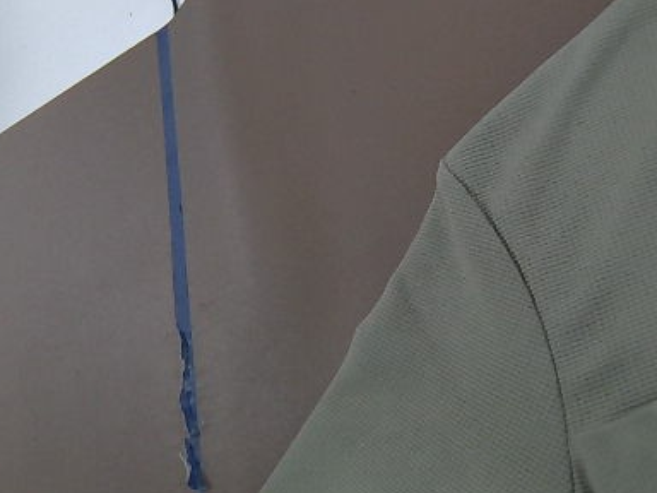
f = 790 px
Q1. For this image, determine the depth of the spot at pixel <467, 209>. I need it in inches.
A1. approximately 13.1in

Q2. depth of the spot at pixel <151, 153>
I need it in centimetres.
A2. approximately 47.1cm

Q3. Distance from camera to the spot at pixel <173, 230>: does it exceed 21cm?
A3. yes

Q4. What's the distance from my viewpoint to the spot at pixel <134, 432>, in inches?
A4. approximately 16.0in

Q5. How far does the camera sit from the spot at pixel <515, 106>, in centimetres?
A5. approximately 33.4cm

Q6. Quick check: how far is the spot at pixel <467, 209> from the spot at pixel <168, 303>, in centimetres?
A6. approximately 17.5cm

